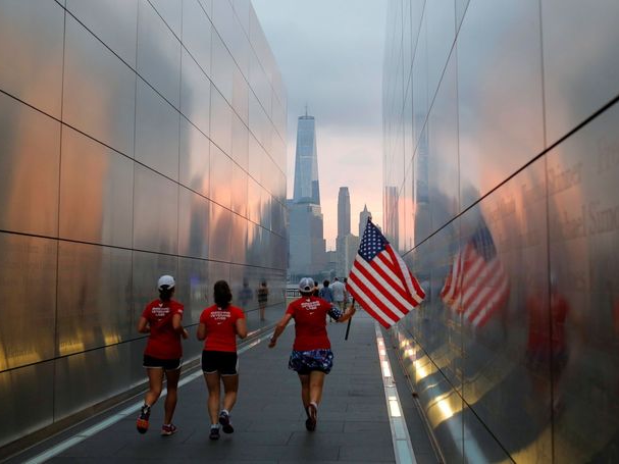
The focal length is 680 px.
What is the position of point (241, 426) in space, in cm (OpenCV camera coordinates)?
(-85, 242, 847)

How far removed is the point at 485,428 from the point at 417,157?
748cm

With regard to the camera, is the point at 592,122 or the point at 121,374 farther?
the point at 121,374

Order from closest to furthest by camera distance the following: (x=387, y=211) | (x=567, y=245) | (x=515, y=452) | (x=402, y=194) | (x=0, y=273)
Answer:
(x=567, y=245), (x=515, y=452), (x=0, y=273), (x=402, y=194), (x=387, y=211)

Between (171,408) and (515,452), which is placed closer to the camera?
(515,452)

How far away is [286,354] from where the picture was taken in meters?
16.8

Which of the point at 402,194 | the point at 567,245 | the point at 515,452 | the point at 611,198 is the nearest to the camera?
the point at 611,198

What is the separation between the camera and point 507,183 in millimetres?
4396

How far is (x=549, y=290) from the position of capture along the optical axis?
3417 millimetres

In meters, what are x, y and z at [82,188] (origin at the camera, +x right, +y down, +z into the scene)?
(-3.01, -0.58, 9.05)

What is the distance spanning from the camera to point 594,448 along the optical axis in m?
2.76

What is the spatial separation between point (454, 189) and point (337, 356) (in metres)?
9.73

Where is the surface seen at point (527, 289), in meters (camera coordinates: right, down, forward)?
(1.24, 0.33, 3.85)

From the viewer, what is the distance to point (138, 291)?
11268 mm

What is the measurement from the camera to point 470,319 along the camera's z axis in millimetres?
5848

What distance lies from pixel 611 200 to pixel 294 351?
19.4 feet

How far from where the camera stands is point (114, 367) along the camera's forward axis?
9995 millimetres

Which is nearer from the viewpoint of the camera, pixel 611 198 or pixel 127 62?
pixel 611 198

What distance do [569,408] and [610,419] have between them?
1.60ft

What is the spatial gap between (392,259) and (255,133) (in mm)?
16536

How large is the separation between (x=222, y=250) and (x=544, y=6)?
48.6 ft

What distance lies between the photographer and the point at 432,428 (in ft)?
25.3

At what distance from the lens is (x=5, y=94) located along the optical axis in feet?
23.5
